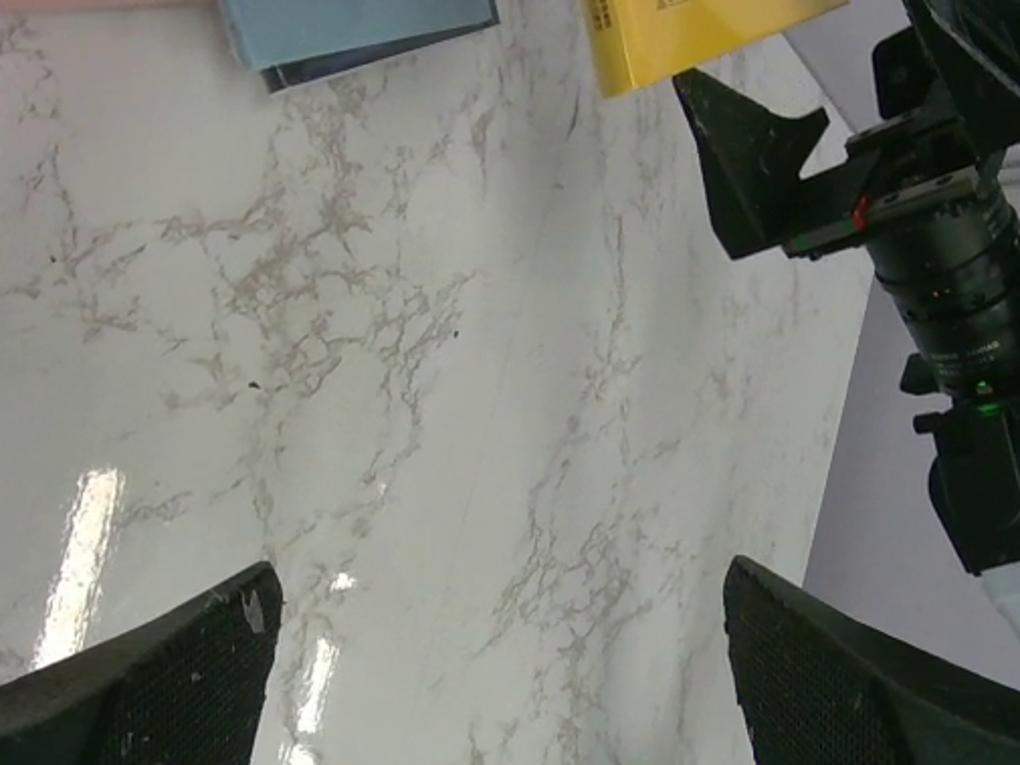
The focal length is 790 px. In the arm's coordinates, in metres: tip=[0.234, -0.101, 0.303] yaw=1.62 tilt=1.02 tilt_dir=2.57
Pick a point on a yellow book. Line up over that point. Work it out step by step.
Yellow book: at (649, 37)
Spot straight below the gripper: (66, 469)
Offset right in the image ≈ 0.148 m
Offset up in the image ≈ 0.164 m
Image right, in the arm's axes = (cos(yaw), sin(yaw)) = (cos(1.62), sin(1.62)) = (-0.049, 0.999)
Image up, in the arm's axes = (-sin(yaw), cos(yaw)) = (-0.999, -0.049)
Move = offset right × image right + offset up × image up = 0.148 × (-0.049, 0.999) + 0.164 × (-0.999, -0.049) = (-0.171, 0.140) m
Goal = tip + move = (0.234, -0.101) + (-0.171, 0.140) = (0.063, 0.039) m
Distance to move = √((-0.171)² + 0.140²) = 0.221 m
Lined up before moving (within 0.02 m)? 0.221 ≥ 0.02, so no
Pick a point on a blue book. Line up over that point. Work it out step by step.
Blue book: at (299, 37)
Spot straight below the gripper: (66, 469)
Offset right in the image ≈ 0.089 m
Offset up in the image ≈ 0.193 m
Image right, in the arm's axes = (cos(yaw), sin(yaw)) = (cos(1.62), sin(1.62)) = (-0.049, 0.999)
Image up, in the arm's axes = (-sin(yaw), cos(yaw)) = (-0.999, -0.049)
Move = offset right × image right + offset up × image up = 0.089 × (-0.049, 0.999) + 0.193 × (-0.999, -0.049) = (-0.197, 0.079) m
Goal = tip + move = (0.234, -0.101) + (-0.197, 0.079) = (0.037, -0.022) m
Distance to move = √((-0.197)² + 0.079²) = 0.212 m
Lined up before moving (within 0.02 m)? 0.212 ≥ 0.02, so no
